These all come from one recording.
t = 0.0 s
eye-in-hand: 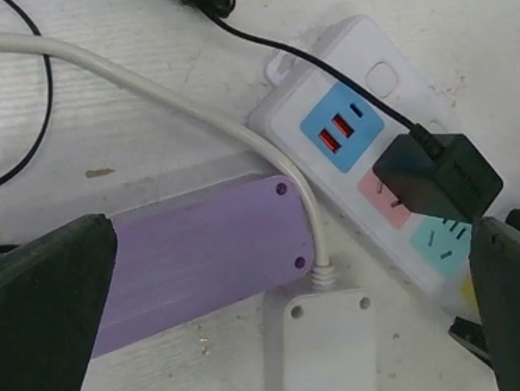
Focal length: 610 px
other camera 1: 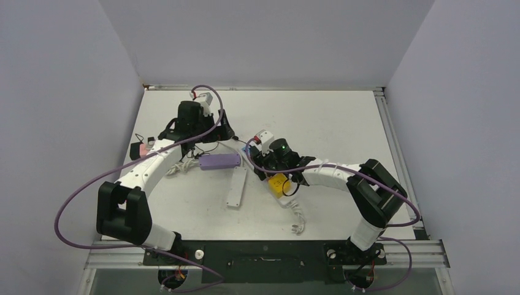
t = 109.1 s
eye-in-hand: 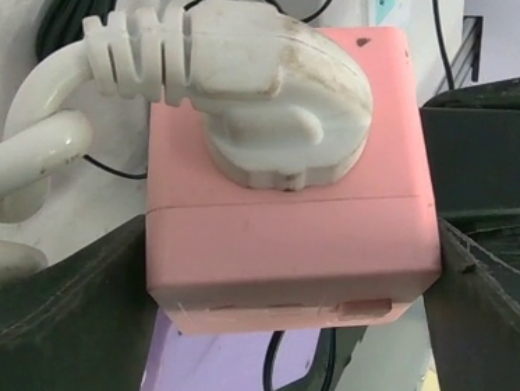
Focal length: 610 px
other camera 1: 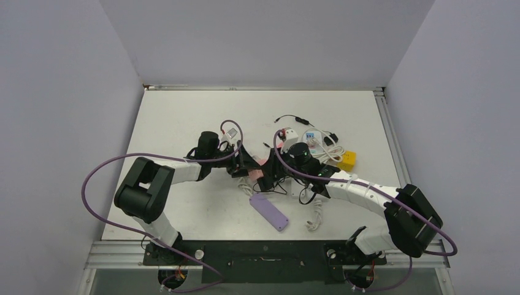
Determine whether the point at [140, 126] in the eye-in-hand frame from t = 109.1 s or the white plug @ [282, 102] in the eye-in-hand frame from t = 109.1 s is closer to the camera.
The closer one is the white plug @ [282, 102] in the eye-in-hand frame from t = 109.1 s.
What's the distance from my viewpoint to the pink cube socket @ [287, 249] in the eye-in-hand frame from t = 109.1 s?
Maybe 119 mm.
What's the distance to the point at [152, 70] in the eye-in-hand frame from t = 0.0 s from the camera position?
It's about 286 mm away.
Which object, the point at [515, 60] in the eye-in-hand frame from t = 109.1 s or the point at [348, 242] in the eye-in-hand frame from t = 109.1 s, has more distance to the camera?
I'd go with the point at [515, 60] in the eye-in-hand frame from t = 109.1 s.
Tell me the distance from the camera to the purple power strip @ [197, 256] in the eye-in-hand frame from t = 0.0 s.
Maybe 267 mm.
